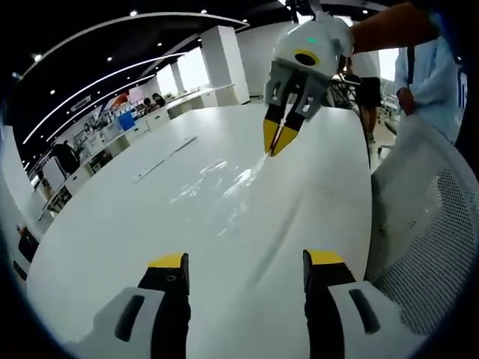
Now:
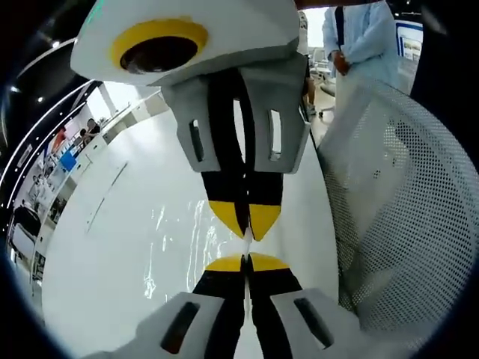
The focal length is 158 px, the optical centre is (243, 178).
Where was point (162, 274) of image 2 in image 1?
[207, 239]
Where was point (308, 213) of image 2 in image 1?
[351, 225]
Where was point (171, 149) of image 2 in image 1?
[242, 139]
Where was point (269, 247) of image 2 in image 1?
[313, 241]
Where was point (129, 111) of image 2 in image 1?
[197, 95]
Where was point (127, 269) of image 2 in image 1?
[170, 225]
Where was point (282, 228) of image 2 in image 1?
[328, 230]
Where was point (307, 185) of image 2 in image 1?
[356, 202]
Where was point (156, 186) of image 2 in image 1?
[223, 166]
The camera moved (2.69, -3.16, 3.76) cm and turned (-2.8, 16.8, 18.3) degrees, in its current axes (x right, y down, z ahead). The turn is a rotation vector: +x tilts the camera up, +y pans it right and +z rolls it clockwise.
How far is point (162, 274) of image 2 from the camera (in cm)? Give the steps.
In image 1: (207, 239)
Lens distortion: too large to triangulate
Estimated depth ~ 17.3 cm
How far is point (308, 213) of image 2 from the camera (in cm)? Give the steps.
In image 1: (351, 225)
Lens distortion: too large to triangulate
Estimated depth ~ 19.3 cm
